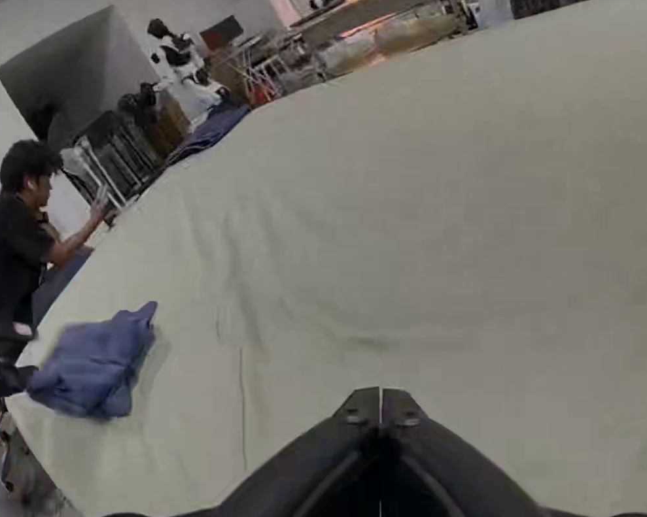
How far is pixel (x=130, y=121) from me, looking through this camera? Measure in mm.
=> approximately 4485 millimeters
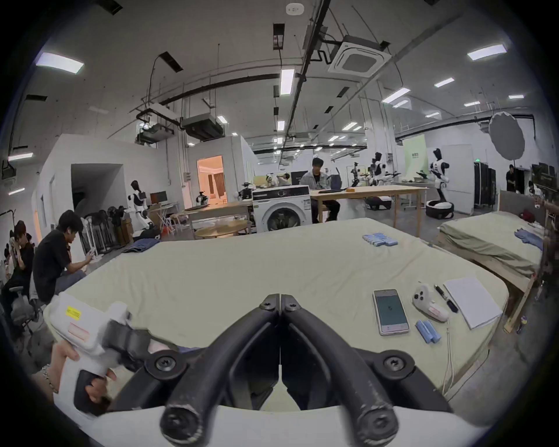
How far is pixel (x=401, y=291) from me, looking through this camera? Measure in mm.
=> approximately 387 millimeters
